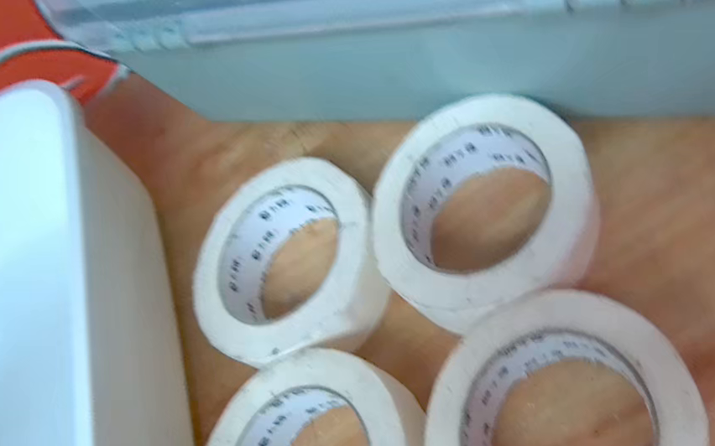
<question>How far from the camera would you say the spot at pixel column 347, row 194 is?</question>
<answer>32.7cm</answer>
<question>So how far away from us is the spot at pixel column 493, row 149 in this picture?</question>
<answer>31.2cm</answer>
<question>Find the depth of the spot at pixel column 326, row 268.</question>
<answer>36.0cm</answer>
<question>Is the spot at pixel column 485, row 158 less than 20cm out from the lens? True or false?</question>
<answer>False</answer>
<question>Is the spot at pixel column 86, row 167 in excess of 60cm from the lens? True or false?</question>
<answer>False</answer>
